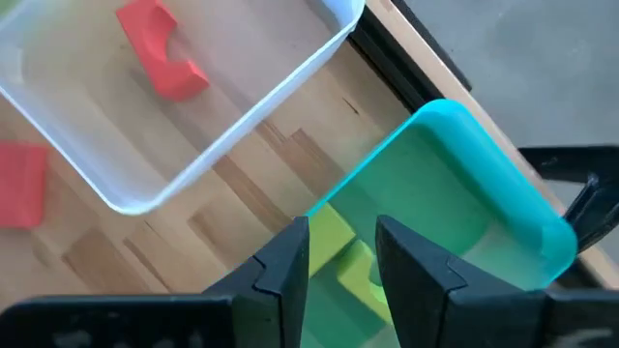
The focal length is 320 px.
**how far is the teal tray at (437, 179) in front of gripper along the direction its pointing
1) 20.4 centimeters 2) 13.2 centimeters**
2

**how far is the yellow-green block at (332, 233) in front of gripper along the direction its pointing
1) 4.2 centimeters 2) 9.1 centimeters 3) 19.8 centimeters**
2

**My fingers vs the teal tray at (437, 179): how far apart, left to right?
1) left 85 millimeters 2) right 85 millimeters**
2

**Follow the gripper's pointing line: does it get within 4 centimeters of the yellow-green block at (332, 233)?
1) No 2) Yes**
1

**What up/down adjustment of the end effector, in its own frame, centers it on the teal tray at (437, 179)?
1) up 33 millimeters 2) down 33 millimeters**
2

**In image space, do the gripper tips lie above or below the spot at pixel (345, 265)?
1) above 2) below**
1

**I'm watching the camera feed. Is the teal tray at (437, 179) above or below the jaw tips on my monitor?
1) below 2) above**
2

